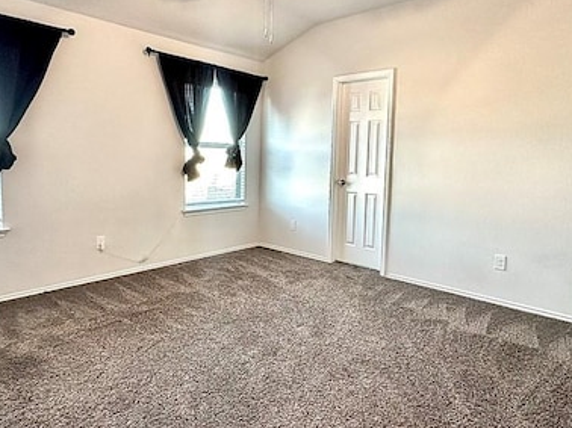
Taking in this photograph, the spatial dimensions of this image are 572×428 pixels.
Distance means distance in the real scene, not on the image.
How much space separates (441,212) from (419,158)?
553mm

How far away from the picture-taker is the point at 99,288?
3634mm

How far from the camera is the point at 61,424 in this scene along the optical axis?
1.88 meters

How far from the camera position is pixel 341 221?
15.1ft

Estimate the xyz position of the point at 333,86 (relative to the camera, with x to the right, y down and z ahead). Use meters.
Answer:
(0.54, -1.45, 4.37)

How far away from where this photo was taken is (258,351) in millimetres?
2583

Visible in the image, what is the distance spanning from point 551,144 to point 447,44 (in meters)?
1.24

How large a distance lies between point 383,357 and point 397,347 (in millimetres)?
186

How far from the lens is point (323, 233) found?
4.68m

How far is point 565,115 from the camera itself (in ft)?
9.81

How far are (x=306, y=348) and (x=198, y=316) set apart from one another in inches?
36.1

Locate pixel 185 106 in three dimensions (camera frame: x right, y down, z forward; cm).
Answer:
(-108, -117, 417)

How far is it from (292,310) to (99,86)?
2651mm

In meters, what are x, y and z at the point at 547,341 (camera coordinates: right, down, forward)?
(1.80, 0.86, 2.82)

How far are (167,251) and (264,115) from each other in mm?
2105

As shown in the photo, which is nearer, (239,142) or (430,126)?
(430,126)

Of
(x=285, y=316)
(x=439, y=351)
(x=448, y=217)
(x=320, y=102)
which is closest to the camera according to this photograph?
(x=439, y=351)

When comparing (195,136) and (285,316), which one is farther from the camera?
(195,136)

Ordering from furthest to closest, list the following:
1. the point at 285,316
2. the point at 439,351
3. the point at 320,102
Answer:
the point at 320,102
the point at 285,316
the point at 439,351

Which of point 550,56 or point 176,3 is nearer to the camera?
point 550,56

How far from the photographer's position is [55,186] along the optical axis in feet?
11.2

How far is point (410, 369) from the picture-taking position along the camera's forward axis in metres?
2.41

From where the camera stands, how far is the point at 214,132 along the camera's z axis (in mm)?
4627
